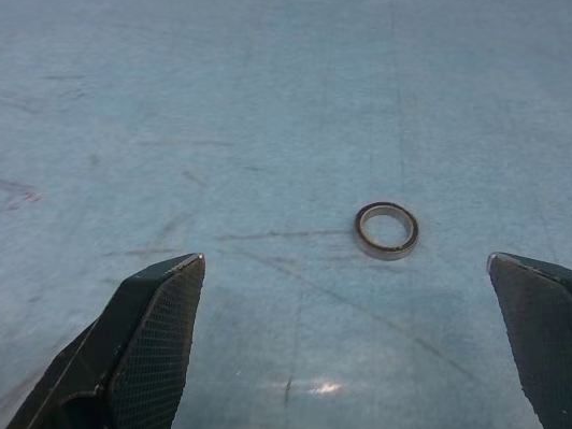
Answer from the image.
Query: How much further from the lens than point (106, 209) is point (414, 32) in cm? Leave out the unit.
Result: 9.4
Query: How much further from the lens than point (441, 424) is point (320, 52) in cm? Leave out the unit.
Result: 12.5
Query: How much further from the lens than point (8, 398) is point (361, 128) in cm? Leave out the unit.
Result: 7.9
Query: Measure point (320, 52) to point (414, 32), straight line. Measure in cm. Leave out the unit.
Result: 6.3
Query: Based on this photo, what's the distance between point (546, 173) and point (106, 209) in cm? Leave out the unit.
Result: 18.2
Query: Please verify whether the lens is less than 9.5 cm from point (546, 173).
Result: Nope
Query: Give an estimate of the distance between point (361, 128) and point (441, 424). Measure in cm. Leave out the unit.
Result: 12.8
